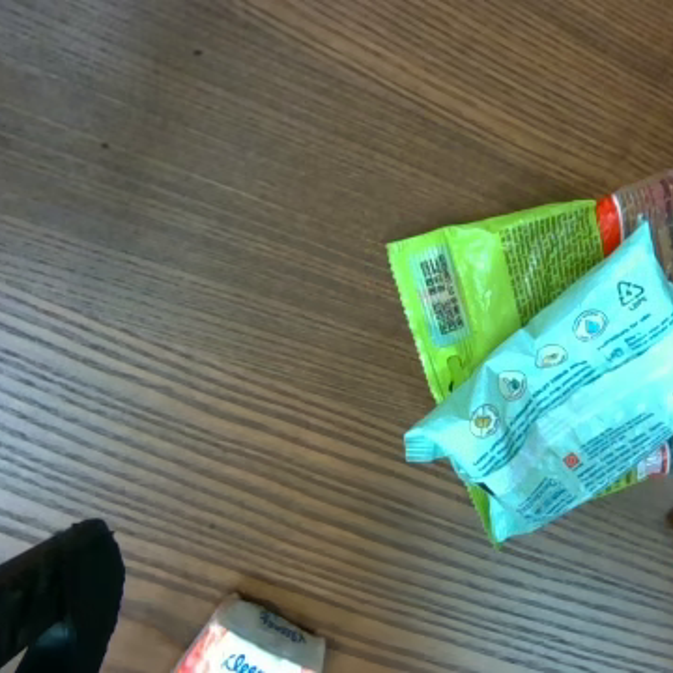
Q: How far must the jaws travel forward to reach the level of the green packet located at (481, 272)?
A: 151 mm
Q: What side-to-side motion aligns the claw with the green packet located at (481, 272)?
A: Right: 21 mm
